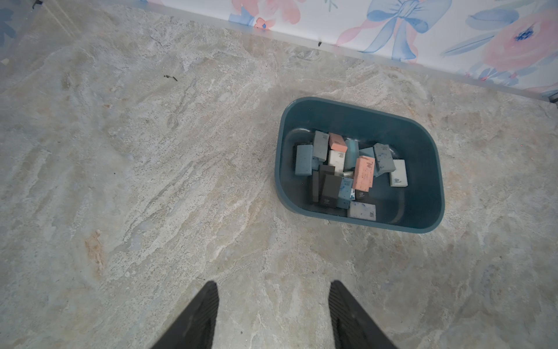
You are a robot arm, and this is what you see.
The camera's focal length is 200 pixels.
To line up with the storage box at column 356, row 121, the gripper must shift right.
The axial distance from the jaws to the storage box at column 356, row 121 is 0.257 m.
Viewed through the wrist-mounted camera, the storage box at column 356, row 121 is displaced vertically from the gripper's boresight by 0.021 m up.
